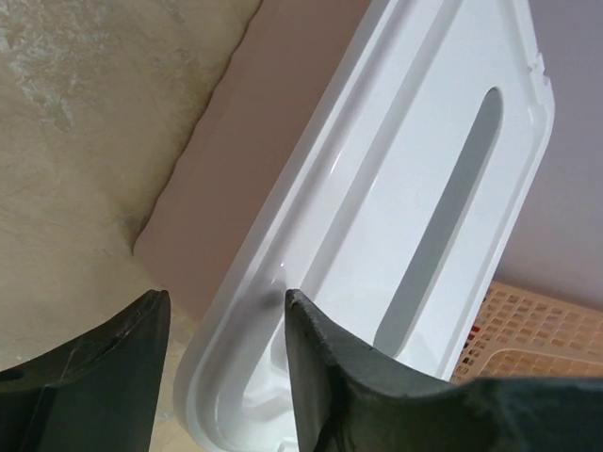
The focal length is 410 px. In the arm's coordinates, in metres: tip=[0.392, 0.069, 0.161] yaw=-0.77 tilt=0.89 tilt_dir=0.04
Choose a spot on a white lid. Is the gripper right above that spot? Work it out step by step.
White lid: pixel (381, 230)
Spot straight below the gripper: (226, 298)
Gap right in the picture ≈ 0.082 m
Gap up in the picture ≈ 0.015 m
Picture right, in the arm's axes = (cos(yaw), sin(yaw)) = (cos(-0.77), sin(-0.77)) = (0.718, -0.696)
Picture up, in the arm's axes = (-sin(yaw), cos(yaw)) = (0.696, 0.718)
Move = gap right × picture right + gap up × picture up = 0.082 × (0.718, -0.696) + 0.015 × (0.696, 0.718) = (0.069, -0.046) m
Goal = tip + move = (0.392, 0.069) + (0.069, -0.046) = (0.461, 0.023) m
Length of the move = √(0.069² + (-0.046)²) = 0.083 m
Lined up (within 0.02 m)? 0.083 ≥ 0.02, so no
